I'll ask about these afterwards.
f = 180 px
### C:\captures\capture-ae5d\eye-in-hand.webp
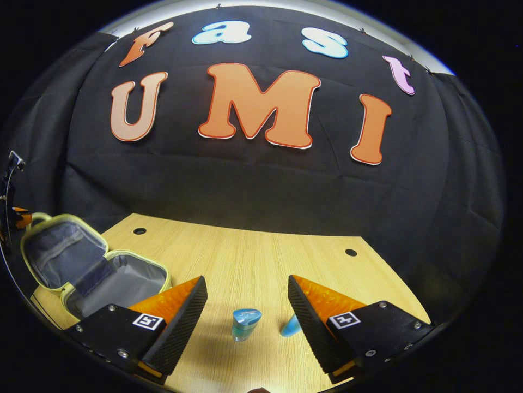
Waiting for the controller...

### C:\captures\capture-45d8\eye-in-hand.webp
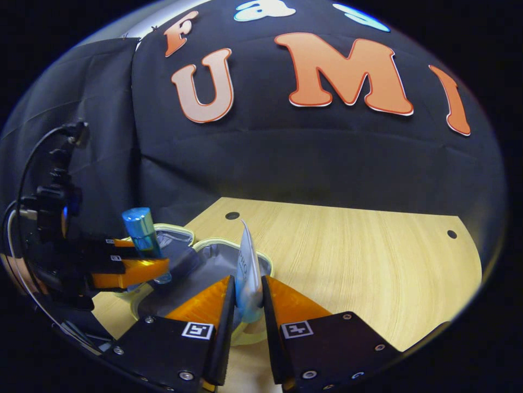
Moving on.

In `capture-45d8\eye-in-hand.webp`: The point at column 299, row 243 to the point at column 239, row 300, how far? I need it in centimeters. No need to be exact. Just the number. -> 37
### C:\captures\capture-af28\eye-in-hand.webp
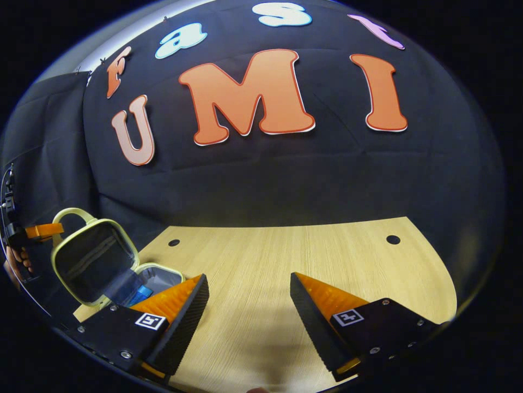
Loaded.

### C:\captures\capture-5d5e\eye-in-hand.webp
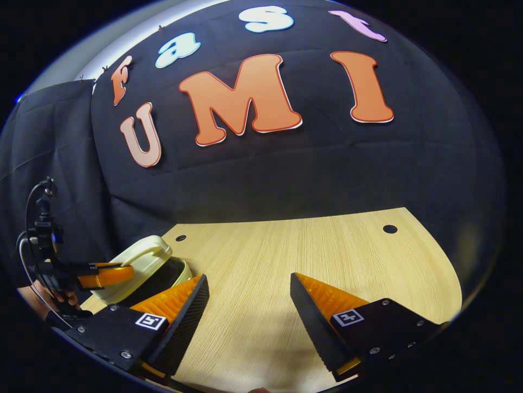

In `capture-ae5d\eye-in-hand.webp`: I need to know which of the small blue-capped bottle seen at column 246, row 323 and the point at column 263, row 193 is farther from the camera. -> point at column 263, row 193
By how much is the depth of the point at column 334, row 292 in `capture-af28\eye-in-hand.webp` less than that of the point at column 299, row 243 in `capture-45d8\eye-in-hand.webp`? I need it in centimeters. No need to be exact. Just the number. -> 35
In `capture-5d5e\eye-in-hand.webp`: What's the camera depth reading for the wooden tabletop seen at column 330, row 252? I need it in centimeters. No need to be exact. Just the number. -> 46
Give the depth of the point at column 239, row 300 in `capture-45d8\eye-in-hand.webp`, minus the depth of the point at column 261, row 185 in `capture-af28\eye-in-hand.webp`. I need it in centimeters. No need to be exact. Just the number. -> -44
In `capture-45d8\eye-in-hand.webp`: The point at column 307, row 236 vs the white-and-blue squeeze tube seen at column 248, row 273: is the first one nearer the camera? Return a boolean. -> false
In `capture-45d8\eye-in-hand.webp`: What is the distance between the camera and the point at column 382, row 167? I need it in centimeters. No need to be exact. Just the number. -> 43
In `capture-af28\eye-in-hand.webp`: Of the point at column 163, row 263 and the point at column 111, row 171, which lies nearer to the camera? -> point at column 163, row 263
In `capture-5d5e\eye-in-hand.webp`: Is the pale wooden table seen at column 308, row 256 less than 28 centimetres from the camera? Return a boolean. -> false
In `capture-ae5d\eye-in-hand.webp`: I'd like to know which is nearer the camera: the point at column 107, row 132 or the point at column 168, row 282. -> point at column 168, row 282
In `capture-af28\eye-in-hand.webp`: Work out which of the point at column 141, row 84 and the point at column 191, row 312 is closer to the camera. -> point at column 191, row 312
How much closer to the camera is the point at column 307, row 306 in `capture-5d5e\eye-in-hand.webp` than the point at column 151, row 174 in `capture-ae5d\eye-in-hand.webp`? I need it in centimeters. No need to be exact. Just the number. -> 45
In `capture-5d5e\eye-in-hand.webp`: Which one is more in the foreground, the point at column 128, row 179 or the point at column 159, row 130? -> point at column 159, row 130
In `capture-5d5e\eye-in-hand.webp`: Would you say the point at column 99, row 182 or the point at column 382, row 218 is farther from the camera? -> point at column 99, row 182
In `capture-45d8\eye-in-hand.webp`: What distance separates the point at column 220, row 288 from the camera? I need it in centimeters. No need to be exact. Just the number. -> 11
